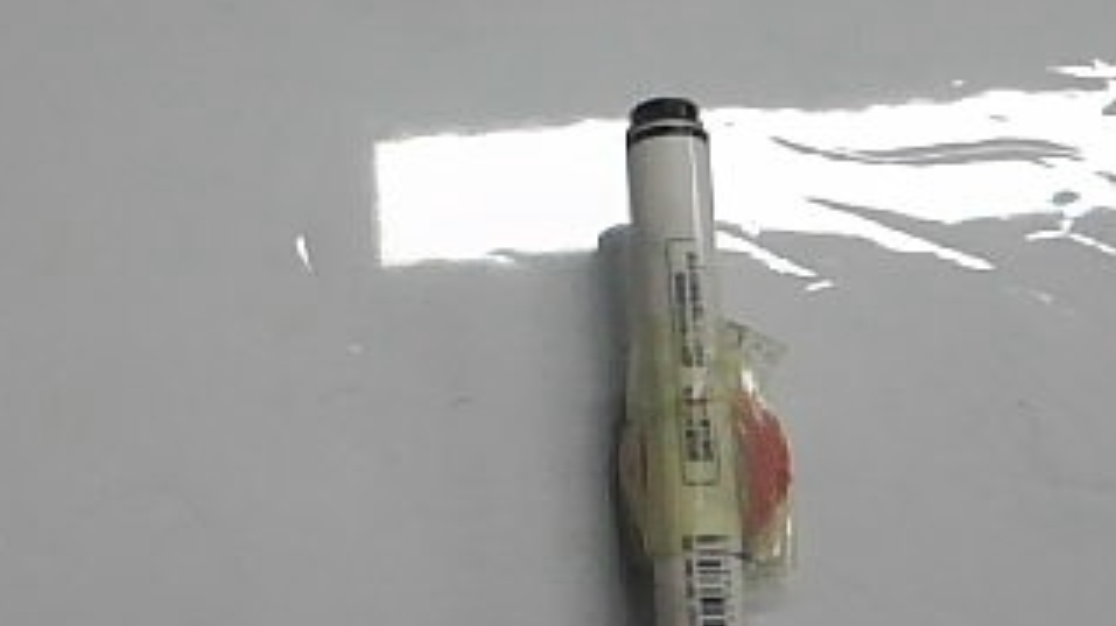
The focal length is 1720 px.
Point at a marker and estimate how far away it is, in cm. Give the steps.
Position in the image: (683, 477)
Edges: (634, 507), (739, 499)
Apparent span = sqrt((739 - 634)^2 + (507 - 499)^2) = 105 px
Physical span ≈ 1.8 cm
Depth = focal length * physical span / apparent span = 1720 * 1.8 / 105 = 29.5 cm
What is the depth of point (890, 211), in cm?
33.7
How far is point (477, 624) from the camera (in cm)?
29.9
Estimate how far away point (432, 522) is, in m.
0.305
